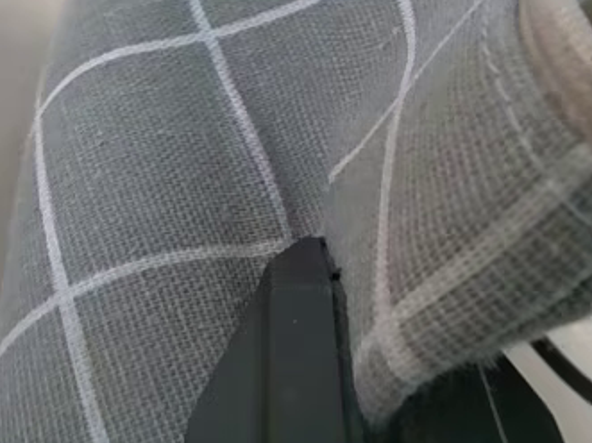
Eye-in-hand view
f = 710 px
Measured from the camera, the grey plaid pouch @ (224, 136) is 10.5 cm away.
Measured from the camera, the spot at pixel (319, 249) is 8.8 cm away.
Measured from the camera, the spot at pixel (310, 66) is 10.7 cm away.
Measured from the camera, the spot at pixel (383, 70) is 9.9 cm away.
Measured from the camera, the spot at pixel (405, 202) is 6.5 cm away.
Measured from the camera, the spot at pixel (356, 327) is 6.6 cm away.
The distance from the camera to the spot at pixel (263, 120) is 10.6 cm.
